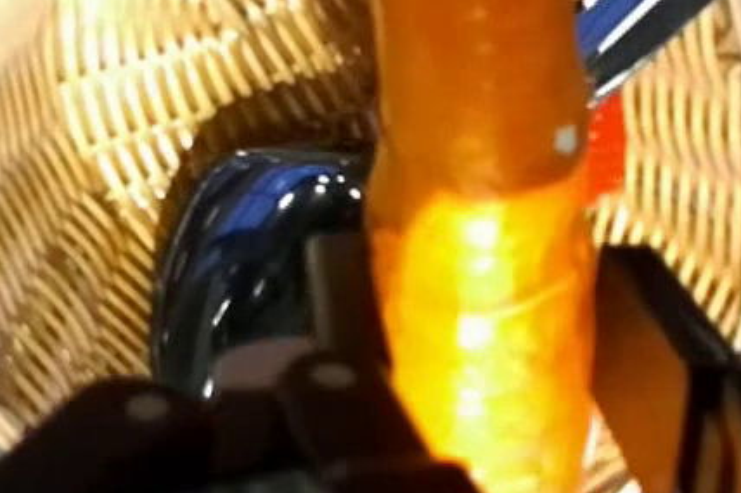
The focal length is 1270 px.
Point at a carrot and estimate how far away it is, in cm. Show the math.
Location: (475, 204)
Edge pixels: (380, 75), (580, 63)
Apparent size = √((580 − 380)² + (75 − 63)²) = 200 px
Real size ≈ 2.4 cm
Depth = focal length × real size / apparent size = 1270 × 2.4 / 200 = 15.2 cm
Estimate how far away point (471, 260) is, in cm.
15.2
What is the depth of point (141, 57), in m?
0.260
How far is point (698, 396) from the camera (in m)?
0.134
